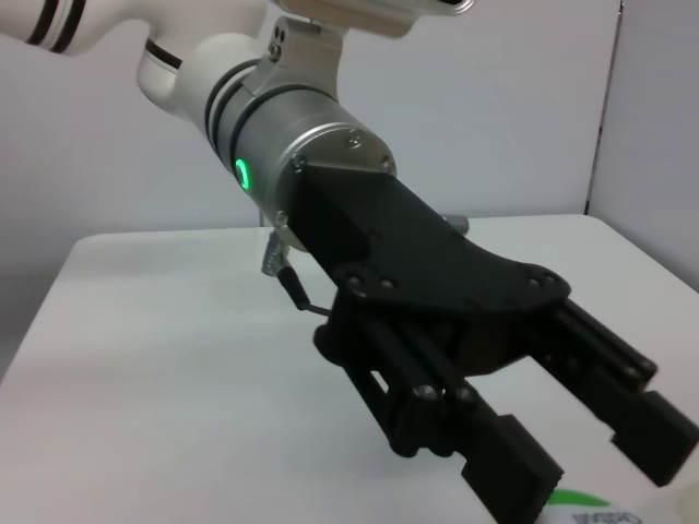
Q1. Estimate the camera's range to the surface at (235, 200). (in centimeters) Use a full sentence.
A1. The surface at (235, 200) appears at a camera distance of 74.3 centimetres.

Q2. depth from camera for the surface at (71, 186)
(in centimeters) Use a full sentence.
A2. Relative to the camera, the surface at (71, 186) sits at a depth of 70.3 centimetres.

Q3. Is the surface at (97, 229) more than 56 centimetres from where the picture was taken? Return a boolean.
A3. true

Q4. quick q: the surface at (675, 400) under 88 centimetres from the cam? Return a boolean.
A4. true

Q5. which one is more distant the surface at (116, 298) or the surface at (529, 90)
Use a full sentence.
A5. Comparing the surface at (116, 298) with the surface at (529, 90), the object at greater depth is the surface at (529, 90).

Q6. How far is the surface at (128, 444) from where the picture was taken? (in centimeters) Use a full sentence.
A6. The estimated depth of the surface at (128, 444) from the camera is 42.6 centimetres.

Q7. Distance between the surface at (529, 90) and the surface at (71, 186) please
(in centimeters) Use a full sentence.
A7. The straight-line distance between the surface at (529, 90) and the surface at (71, 186) is 51.0 centimetres.

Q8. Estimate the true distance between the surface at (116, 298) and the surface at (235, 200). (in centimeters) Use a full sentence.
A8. A straight line from the surface at (116, 298) to the surface at (235, 200) would be 19.5 centimetres long.

